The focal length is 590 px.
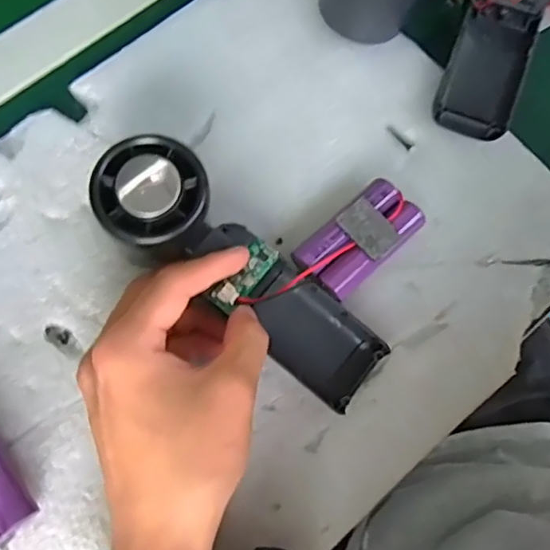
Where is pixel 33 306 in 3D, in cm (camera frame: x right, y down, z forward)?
(-12.8, 1.7, 30.7)

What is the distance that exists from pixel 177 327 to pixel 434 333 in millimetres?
132

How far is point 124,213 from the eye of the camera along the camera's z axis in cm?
26.6

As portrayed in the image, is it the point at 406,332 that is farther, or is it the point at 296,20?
the point at 296,20

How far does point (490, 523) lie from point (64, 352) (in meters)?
0.309

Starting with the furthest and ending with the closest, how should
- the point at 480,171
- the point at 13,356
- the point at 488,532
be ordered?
1. the point at 488,532
2. the point at 480,171
3. the point at 13,356

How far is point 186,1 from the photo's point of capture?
1.156ft

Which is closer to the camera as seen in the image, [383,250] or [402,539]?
[383,250]

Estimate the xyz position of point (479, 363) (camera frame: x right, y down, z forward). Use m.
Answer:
(0.104, 0.044, 0.306)

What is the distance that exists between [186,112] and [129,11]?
85 millimetres

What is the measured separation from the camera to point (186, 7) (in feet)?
1.147

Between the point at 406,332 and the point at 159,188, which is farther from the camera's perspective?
the point at 406,332

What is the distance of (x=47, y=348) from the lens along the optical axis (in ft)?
0.994

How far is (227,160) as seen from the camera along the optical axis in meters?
0.333

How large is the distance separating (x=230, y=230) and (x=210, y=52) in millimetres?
121

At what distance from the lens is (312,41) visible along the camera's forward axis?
34.3 cm

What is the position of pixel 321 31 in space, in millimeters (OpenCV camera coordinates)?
(28, -146, 345)

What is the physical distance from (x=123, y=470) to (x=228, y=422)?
44 millimetres

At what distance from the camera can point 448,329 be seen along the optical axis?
0.310 m

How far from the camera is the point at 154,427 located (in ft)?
0.753

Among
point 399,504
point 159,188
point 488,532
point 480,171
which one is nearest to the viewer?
point 159,188

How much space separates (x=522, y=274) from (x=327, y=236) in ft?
0.367

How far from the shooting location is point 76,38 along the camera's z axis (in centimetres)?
35.0
